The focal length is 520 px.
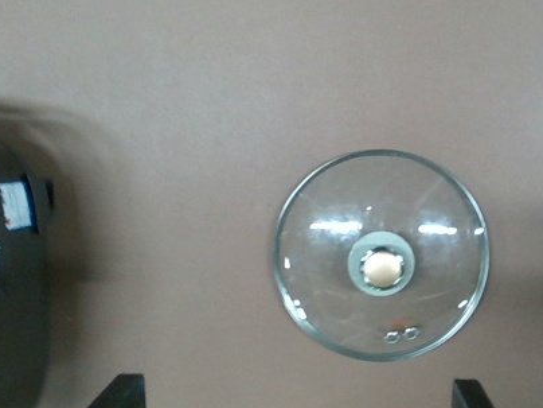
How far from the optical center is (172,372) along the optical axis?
0.64 meters

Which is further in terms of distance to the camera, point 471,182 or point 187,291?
point 187,291

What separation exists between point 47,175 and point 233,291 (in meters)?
0.26

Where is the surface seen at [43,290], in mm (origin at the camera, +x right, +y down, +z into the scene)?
(-246, 95, 597)

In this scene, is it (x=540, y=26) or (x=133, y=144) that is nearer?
(x=540, y=26)

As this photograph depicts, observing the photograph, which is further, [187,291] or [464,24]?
[187,291]

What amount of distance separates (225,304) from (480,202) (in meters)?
0.32

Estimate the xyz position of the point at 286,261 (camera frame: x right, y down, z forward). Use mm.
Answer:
(19, 66, 597)

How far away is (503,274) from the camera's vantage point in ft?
1.84

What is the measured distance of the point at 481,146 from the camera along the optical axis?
1.811 ft

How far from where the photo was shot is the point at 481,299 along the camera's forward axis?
56.6 centimetres

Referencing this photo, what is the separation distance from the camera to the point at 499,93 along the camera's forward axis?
544 millimetres

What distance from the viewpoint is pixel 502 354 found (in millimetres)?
567

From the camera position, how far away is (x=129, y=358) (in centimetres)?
64.5

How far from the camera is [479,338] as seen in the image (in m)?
0.57

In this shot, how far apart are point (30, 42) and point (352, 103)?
0.38 m

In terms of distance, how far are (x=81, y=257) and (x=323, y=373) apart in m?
0.32
